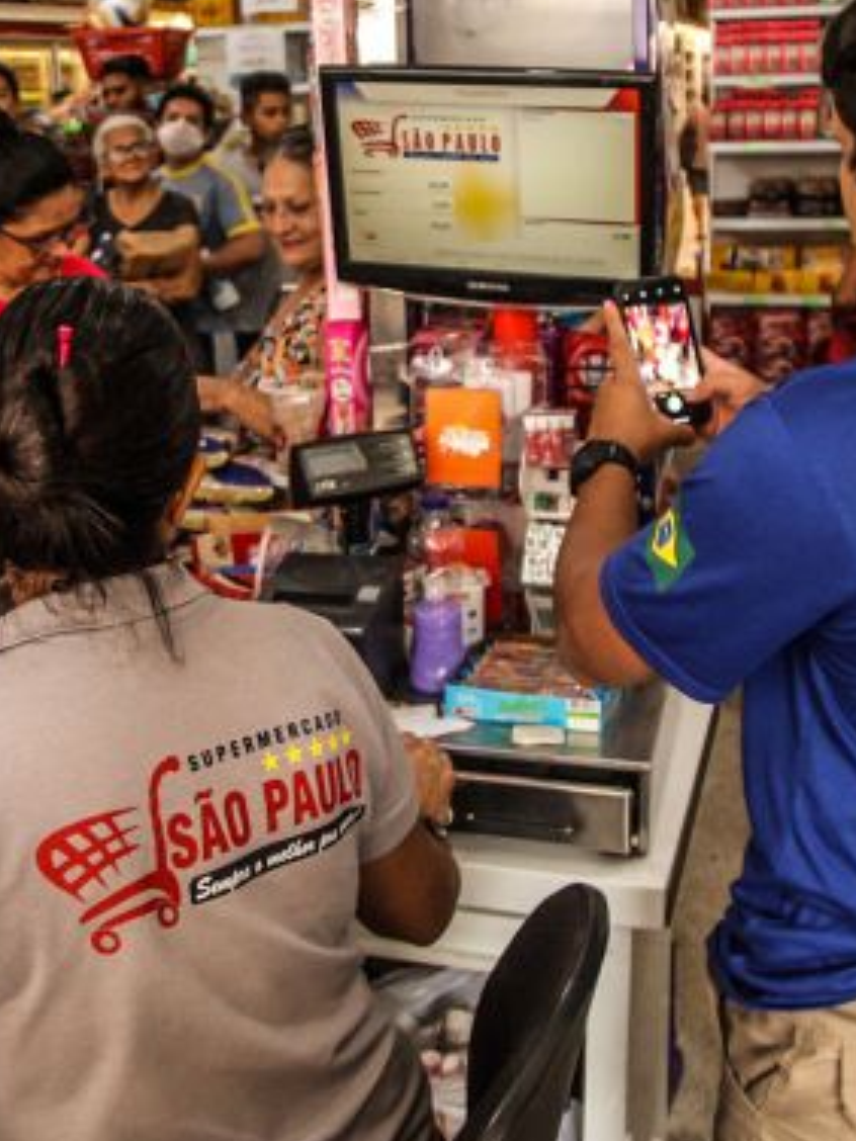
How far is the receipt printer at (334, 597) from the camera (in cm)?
214.6
